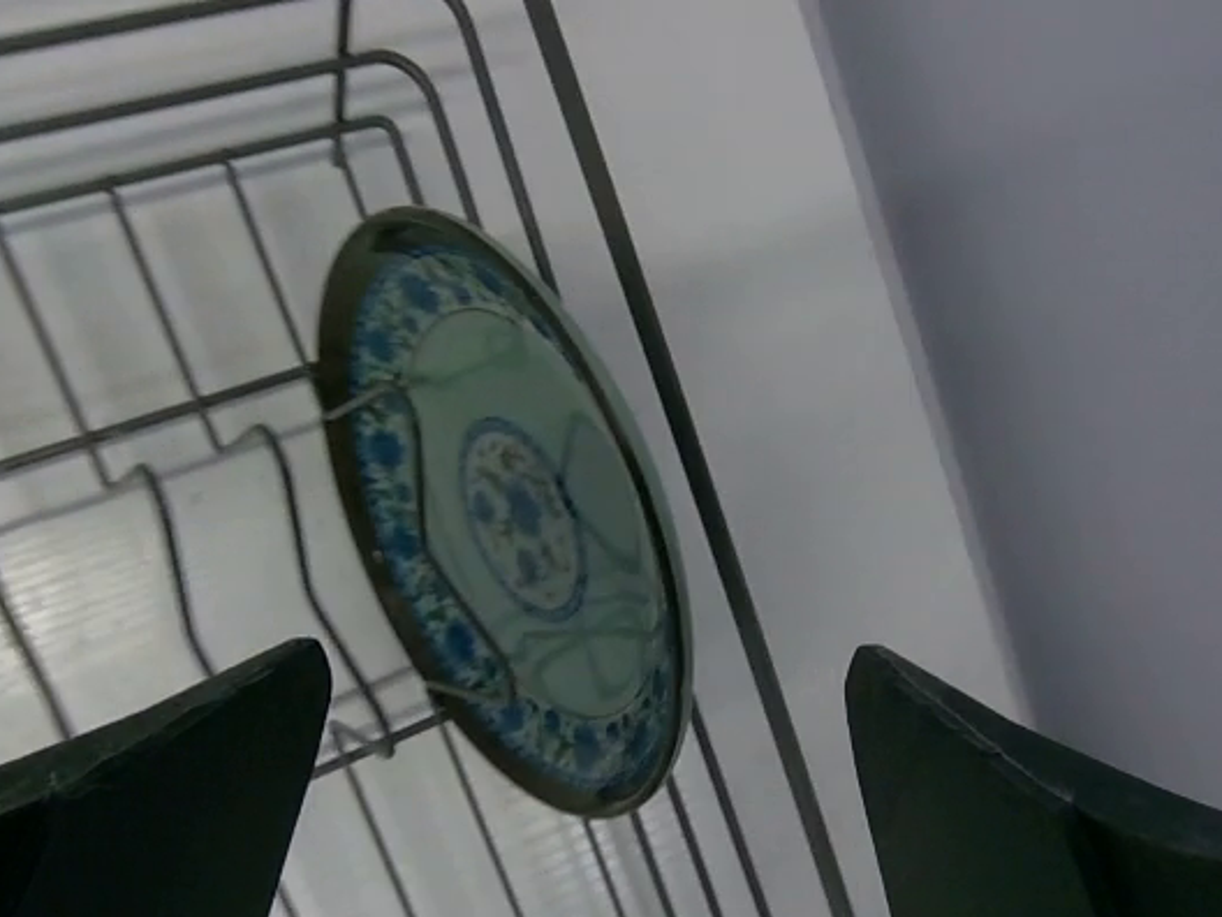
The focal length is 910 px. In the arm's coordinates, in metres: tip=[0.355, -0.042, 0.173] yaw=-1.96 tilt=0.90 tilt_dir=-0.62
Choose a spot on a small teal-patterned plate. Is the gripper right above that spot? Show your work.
Small teal-patterned plate: at (512, 531)
Going straight down, the gripper lands at: (495, 616)
Gap right in the picture ~ 0.001 m
Gap up in the picture ~ 0.023 m
Picture right, in the arm's axes = (cos(yaw), sin(yaw)) = (cos(-1.96), sin(-1.96)) = (-0.379, -0.925)
Picture up, in the arm's axes = (-sin(yaw), cos(yaw)) = (0.925, -0.379)
Move = gap right * picture right + gap up * picture up = 0.001 * (-0.379, -0.925) + 0.023 * (0.925, -0.379) = (0.021, -0.010) m
New position = tip + move = (0.355, -0.042) + (0.021, -0.010) = (0.376, -0.052) m
Length of the move = sqrt(0.021**2 + (-0.010)**2) = 0.023 m
Lined up (within 0.02 m)? 0.023 >= 0.02, so no
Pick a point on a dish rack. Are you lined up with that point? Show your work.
Dish rack: at (100, 510)
Going straight down, the gripper lands at: (495, 616)
Gap right in the picture ~ -0.108 m
Gap up in the picture ~ 0.029 m
Picture right, in the arm's axes = (cos(yaw), sin(yaw)) = (cos(-1.96), sin(-1.96)) = (-0.379, -0.925)
Picture up, in the arm's axes = (-sin(yaw), cos(yaw)) = (0.925, -0.379)
Move = gap right * picture right + gap up * picture up = -0.108 * (-0.379, -0.925) + 0.029 * (0.925, -0.379) = (0.068, 0.089) m
New position = tip + move = (0.355, -0.042) + (0.068, 0.089) = (0.423, 0.047) m
Length of the move = sqrt(0.068**2 + 0.089**2) = 0.112 m
Lined up (within 0.02 m)? 0.112 >= 0.02, so no
